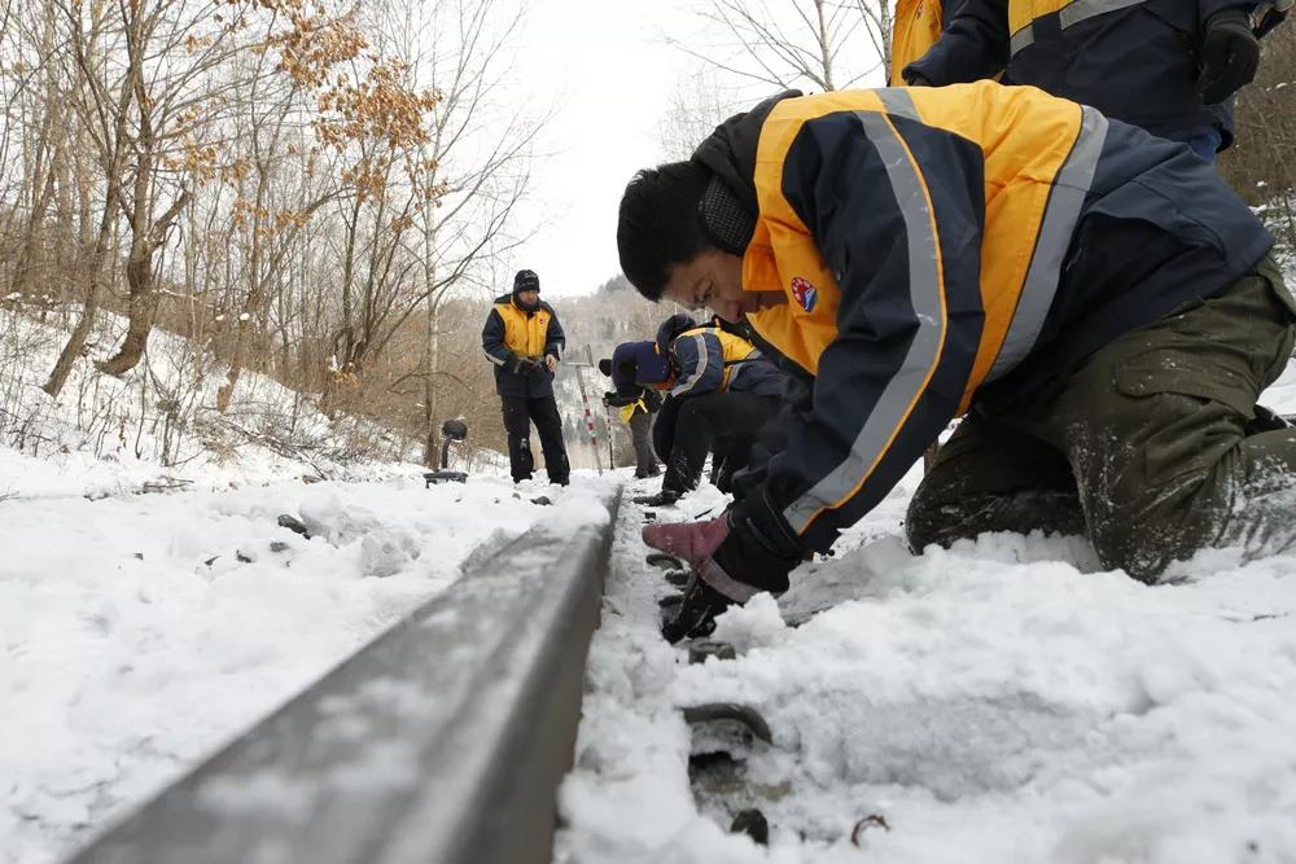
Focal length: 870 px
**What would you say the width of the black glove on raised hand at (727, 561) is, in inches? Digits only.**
4.5

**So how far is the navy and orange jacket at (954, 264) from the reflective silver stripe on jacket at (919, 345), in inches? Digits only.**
4.3

